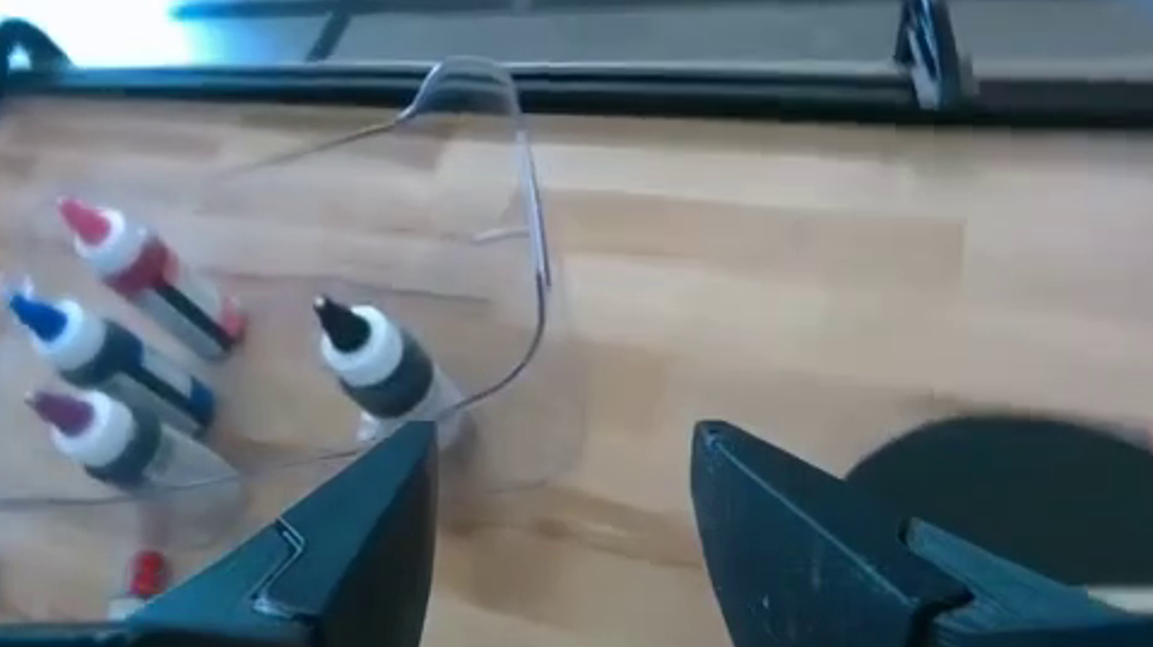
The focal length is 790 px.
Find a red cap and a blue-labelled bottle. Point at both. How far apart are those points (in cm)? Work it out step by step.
Red cap: pixel (85, 217), depth ≈ 36.1 cm
Blue-labelled bottle: pixel (90, 347), depth ≈ 34.7 cm
Gap in the image plane ≈ 6.1 cm
Depth gap = 36.1 - 34.7 = 1.4 cm
Straight-line distance = sqrt(gap in the image plane^2 + depth gap^2) = sqrt(6.1^2 + 1.4^2) = 6.3 cm
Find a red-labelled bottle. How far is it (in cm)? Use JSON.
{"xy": [121, 248], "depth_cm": 36.7}
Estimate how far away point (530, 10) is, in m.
2.003
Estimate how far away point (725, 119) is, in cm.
42.3
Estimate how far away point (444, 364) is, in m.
0.399
